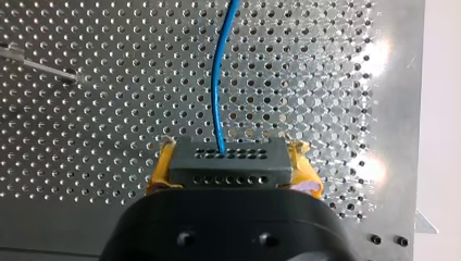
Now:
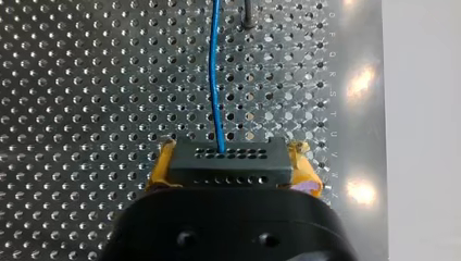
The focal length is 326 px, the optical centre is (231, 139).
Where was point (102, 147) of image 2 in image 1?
[174, 72]
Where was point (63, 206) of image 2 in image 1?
[141, 121]
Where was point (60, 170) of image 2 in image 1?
[138, 90]
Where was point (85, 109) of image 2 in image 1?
[160, 38]
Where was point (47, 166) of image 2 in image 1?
[127, 87]
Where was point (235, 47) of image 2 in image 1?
out of view
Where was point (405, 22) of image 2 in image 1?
out of view
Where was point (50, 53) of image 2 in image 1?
out of view
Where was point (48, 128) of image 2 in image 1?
[127, 54]
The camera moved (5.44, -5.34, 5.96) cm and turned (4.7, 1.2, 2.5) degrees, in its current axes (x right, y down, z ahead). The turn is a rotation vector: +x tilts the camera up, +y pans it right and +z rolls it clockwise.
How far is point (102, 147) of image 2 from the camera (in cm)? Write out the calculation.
Same point in image 1: (174, 72)
Lens distortion: small
Corrected for the turn = (174, 72) rotated by (-4.7, -1.2, -2.5) degrees = (165, 102)
Disparity in x = 165 - 102 = 63 px
Pixels from centre = 165 - 231 = -66 px
Depth = (focal length * move right - pixels from centre * move ahead) / disparity = (326 * 5.44 - (-66) * 5.96) / 63 = (1773.44 - (-393.36)) / 63 = 2166.8 / 63 = 34.4 cm
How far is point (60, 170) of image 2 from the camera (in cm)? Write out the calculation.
Same point in image 1: (138, 90)
Lens distortion: small
Corrected for the turn = (138, 90) rotated by (-4.7, -1.2, -2.5) degrees = (130, 121)
Disparity in x = 130 - 60 = 70 px
Pixels from centre = 130 - 231 = -101 px
Depth = (focal length * move right - pixels from centre * move ahead) / disparity = (326 * 5.44 - (-101) * 5.96) / 70 = (1773.44 - (-601.96)) / 70 = 2375.4 / 70 = 33.9 cm
